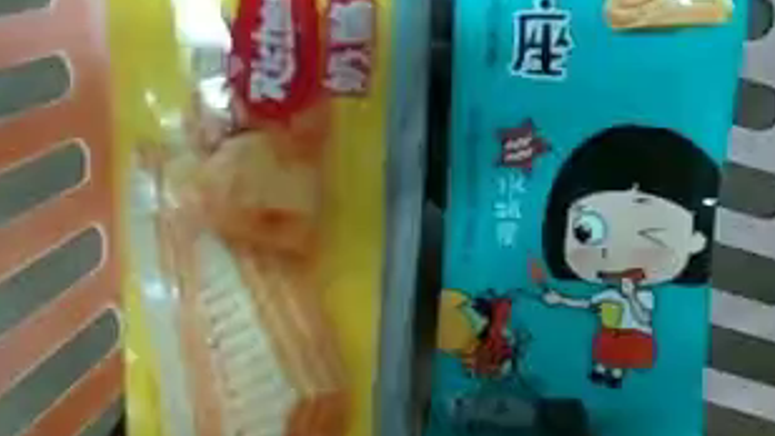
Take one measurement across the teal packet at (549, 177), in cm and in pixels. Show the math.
Actual size ~ 4.4 cm
Opposite edges: (451, 175), (719, 183)
Size in the image = sqrt((719 - 451)**2 + (183 - 175)**2) = 268 px
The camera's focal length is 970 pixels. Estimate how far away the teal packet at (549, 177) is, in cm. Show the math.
Depth = focal length * actual size / size in the image = 970 * 4.4 / 268 = 15.9 cm
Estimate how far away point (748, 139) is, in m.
0.193
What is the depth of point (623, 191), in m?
0.159
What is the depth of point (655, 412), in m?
0.165
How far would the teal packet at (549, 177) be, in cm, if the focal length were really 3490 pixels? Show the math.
Depth = focal length * actual size / size in the image = 3490 * 4.4 / 268 = 57.3 cm
